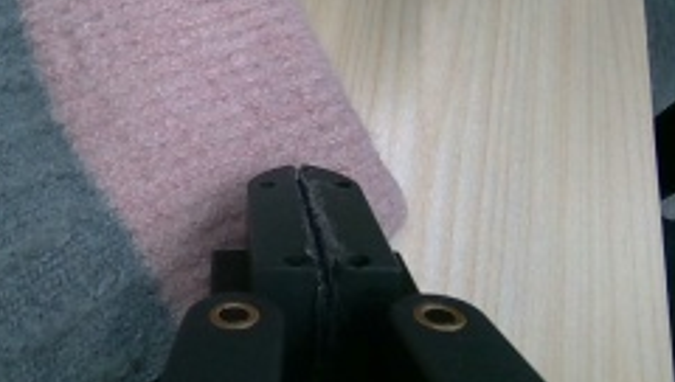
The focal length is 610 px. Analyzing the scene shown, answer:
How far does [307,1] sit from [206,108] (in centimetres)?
5.2

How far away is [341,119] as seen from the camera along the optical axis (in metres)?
0.120

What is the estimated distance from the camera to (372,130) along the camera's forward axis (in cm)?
14.2

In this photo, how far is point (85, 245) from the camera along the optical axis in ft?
0.327

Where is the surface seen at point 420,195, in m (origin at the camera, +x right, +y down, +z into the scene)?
(0.018, 0.001, 0.142)

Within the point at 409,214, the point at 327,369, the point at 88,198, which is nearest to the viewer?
the point at 327,369

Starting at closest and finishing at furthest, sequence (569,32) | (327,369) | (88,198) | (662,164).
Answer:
(327,369) → (88,198) → (569,32) → (662,164)

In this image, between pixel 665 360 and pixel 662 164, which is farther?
pixel 662 164

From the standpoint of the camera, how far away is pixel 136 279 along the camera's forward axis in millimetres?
86

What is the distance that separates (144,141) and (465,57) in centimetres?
9.0

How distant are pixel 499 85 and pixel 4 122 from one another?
119 millimetres

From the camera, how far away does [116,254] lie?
0.089 metres

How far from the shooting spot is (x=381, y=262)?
0.263 ft

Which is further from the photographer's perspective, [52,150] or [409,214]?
[409,214]

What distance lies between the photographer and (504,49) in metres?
0.169

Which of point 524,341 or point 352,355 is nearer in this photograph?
point 352,355

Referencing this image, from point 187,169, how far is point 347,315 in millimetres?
36

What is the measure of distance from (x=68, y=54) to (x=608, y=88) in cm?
14.3

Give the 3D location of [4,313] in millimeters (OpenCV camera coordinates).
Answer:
(-53, 20, 90)

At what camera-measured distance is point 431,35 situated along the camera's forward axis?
0.525 feet

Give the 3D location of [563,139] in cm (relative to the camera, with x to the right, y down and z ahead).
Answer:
(5.7, -1.3, 16.6)

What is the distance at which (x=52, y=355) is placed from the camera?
0.091m
